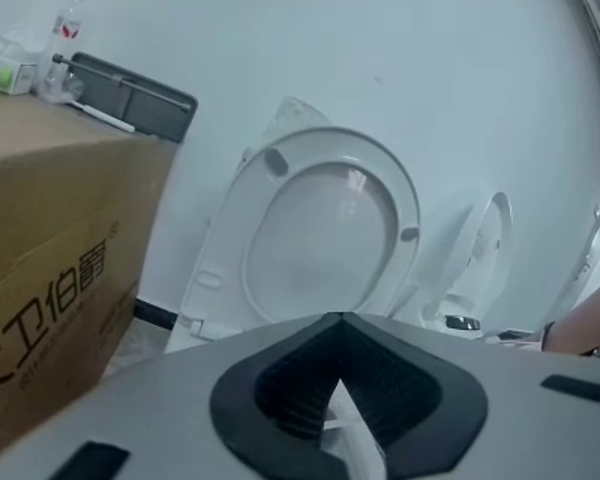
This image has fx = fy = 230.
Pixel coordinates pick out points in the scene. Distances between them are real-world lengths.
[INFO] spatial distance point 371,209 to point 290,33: 515mm
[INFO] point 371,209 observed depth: 365mm
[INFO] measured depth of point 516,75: 524mm
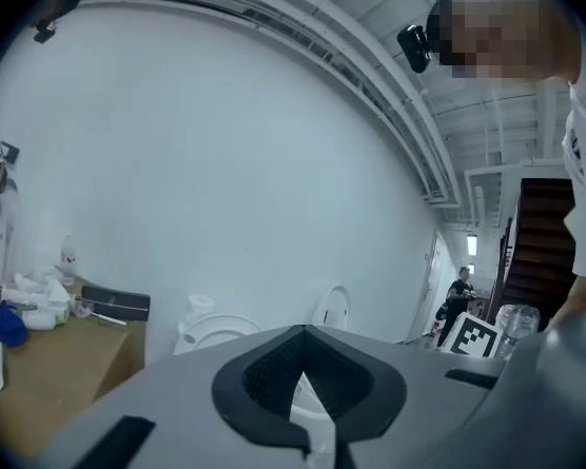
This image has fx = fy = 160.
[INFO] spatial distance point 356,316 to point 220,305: 1117mm
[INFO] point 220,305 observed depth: 743mm
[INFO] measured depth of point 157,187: 611mm
